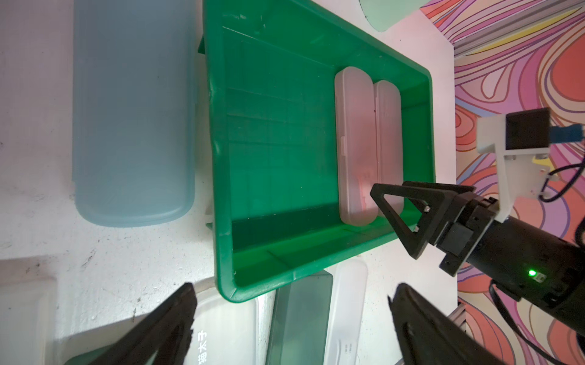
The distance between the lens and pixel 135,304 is 16 centimetres.
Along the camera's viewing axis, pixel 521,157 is 18 centimetres out.
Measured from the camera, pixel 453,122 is 58 centimetres away.
